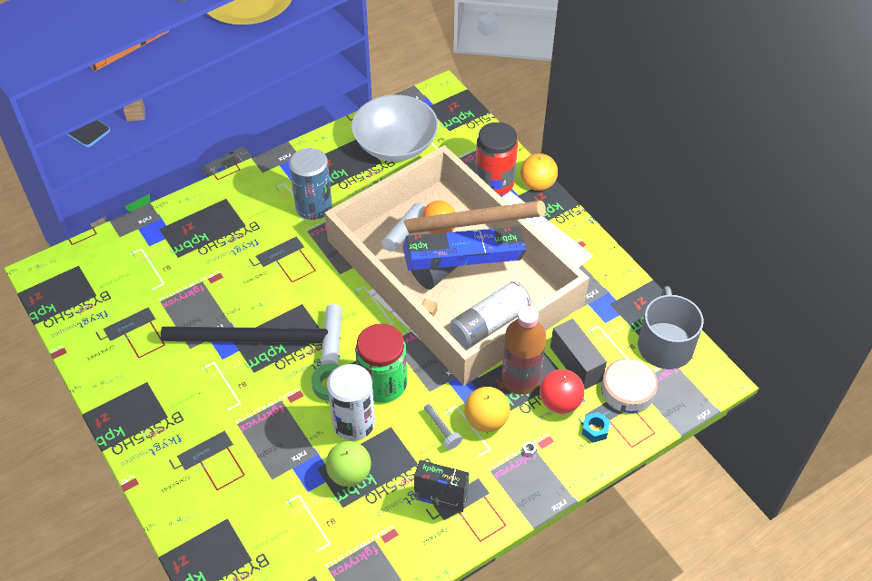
- From this vantage point, how far off is the bottle seen at [523, 352]? (in feet) Answer in a sentence.
- It's roughly 5.5 feet from the lens.
- Can you estimate how far the mug seen at [669, 325] is from the box seen at [440, 486]? (in feet) Tell me briefly.
- Close to 1.7 feet.
- What depth does the camera see the box seen at [440, 486] at? (in feet) Tell me briefly.
- About 5.2 feet.
